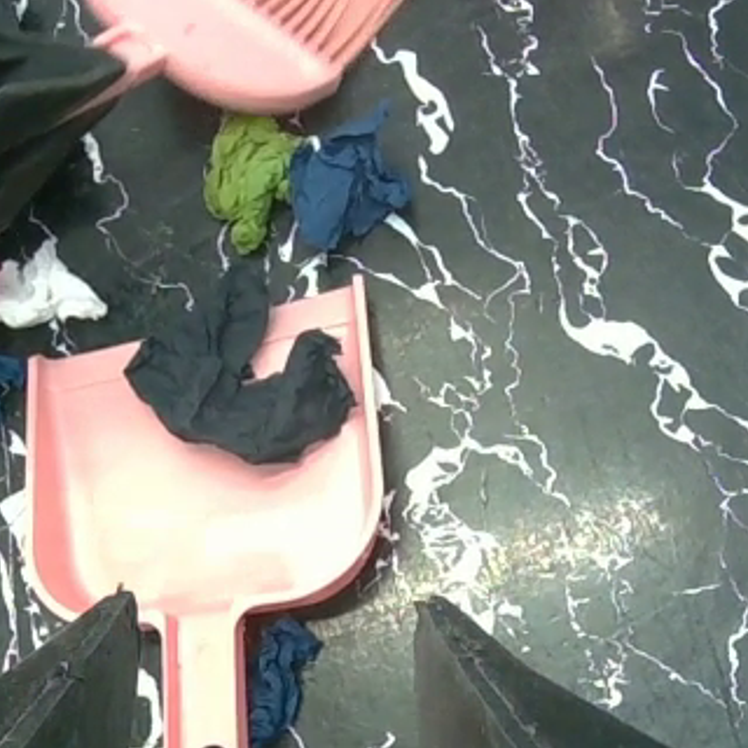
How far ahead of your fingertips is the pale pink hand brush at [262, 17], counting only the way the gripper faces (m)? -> 0.315 meters.
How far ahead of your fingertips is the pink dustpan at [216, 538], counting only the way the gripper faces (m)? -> 0.138 meters.
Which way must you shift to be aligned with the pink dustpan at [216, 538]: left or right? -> Left.
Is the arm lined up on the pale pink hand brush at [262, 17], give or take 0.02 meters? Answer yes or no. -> No.
